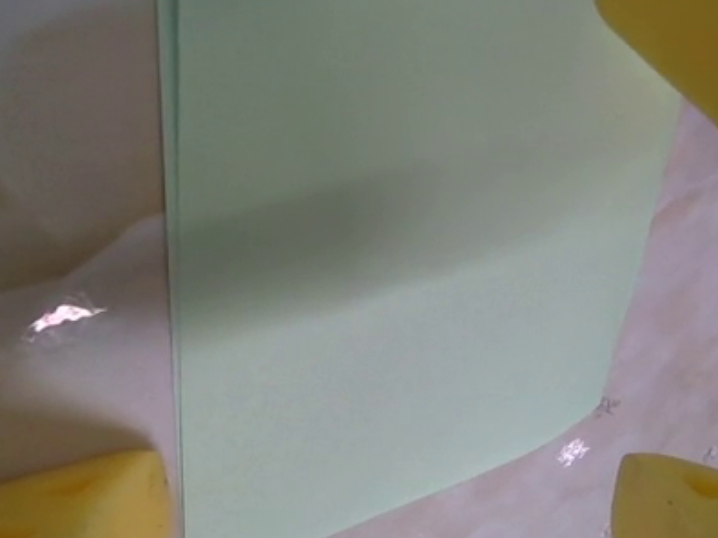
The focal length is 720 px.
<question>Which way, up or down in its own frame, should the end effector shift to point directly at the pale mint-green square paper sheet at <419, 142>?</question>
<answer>up</answer>
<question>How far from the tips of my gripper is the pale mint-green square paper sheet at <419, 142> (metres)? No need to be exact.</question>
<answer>0.05</answer>
